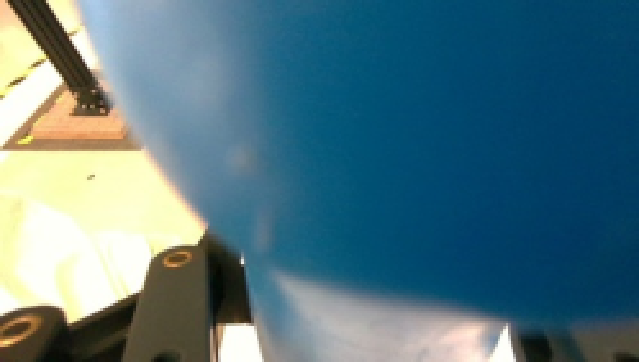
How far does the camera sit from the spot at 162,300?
approximately 2.4in
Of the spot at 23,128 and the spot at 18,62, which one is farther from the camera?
the spot at 18,62
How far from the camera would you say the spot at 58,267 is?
approximately 11.6in
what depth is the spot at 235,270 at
approximately 3.2in
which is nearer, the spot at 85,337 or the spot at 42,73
the spot at 85,337
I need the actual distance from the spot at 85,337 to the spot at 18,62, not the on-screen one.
approximately 62.2in
